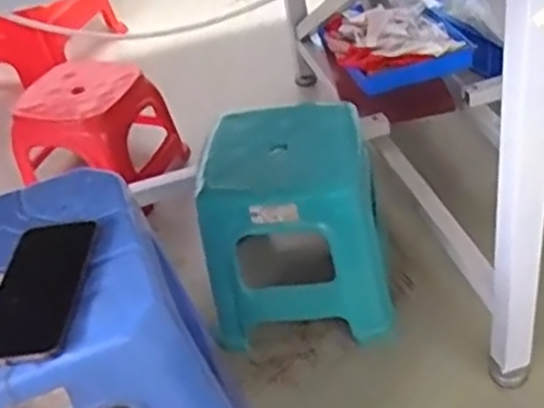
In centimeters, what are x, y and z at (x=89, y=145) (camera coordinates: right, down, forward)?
(-32.6, -10.4, 132.2)

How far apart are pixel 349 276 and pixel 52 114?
26.76 inches

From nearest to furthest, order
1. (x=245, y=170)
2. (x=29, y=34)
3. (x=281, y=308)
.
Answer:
1. (x=245, y=170)
2. (x=281, y=308)
3. (x=29, y=34)

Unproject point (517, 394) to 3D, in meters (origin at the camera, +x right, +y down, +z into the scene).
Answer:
(0.340, 0.264, 0.973)

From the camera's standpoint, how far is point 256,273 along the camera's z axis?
1303mm

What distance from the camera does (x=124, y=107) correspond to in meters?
1.353

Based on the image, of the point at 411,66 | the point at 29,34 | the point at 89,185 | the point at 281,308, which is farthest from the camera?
the point at 29,34

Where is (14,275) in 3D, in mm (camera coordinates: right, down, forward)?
(-232, 65, 669)

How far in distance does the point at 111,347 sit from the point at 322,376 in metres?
0.527

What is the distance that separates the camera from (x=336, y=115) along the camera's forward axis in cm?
107.9

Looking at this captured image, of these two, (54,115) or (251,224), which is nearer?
(251,224)

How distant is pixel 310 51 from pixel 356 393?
83.8 centimetres

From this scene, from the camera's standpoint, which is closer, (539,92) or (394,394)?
(539,92)

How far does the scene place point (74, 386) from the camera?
2.000 ft

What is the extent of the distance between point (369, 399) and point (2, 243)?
0.534m

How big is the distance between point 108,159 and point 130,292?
2.513 ft

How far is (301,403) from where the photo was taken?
3.454ft

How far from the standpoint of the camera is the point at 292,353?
1.129m

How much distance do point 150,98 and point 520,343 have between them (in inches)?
32.41

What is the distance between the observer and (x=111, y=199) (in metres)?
0.764

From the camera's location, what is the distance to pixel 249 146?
102.7 centimetres

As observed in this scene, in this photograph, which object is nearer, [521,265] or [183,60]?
[521,265]

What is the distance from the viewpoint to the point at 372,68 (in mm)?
1295
